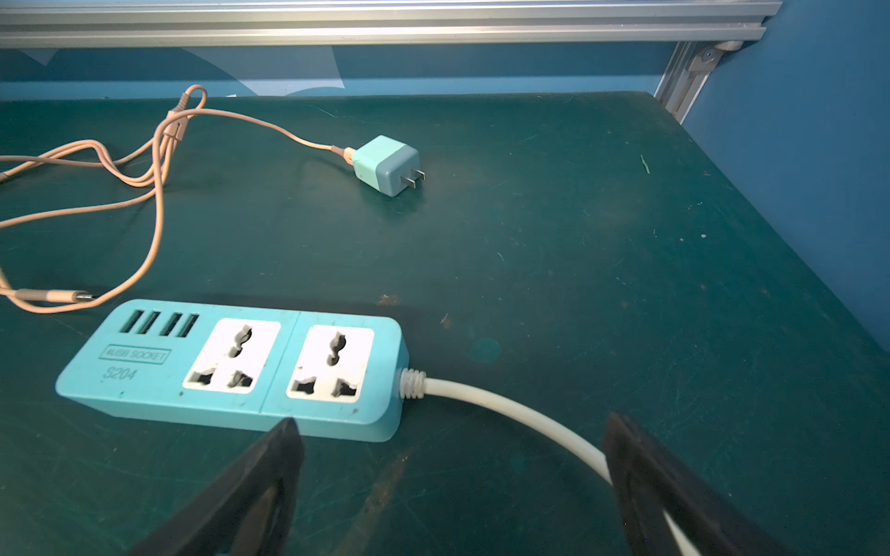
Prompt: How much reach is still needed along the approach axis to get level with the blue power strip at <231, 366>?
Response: 5.1 cm

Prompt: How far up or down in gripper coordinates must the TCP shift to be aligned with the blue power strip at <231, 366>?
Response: down: 2.3 cm

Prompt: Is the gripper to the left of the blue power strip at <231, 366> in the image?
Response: no

